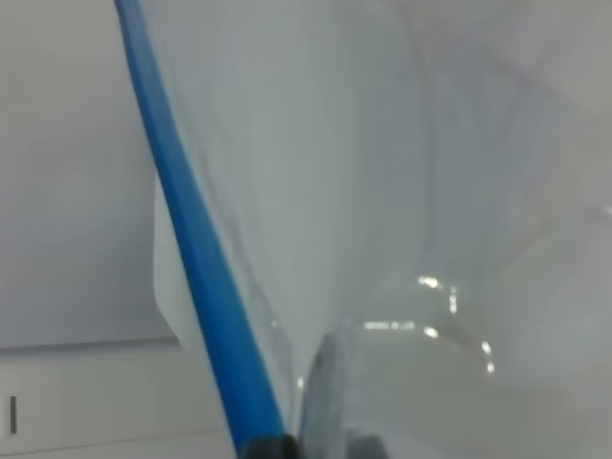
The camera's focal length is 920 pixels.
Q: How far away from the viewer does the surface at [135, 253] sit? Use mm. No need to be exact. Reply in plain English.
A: Close to 925 millimetres.
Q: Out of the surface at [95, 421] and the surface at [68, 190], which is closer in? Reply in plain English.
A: The surface at [68, 190] is closest.
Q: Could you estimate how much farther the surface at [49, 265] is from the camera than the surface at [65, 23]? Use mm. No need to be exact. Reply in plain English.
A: 127 millimetres farther.
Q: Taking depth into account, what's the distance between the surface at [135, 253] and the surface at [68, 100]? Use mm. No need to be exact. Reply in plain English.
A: Somewhere around 184 millimetres.
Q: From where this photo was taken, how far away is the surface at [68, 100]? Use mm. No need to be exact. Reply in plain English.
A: About 807 millimetres from the camera.
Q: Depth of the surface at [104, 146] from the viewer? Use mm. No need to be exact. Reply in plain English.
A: Its depth is about 844 millimetres.
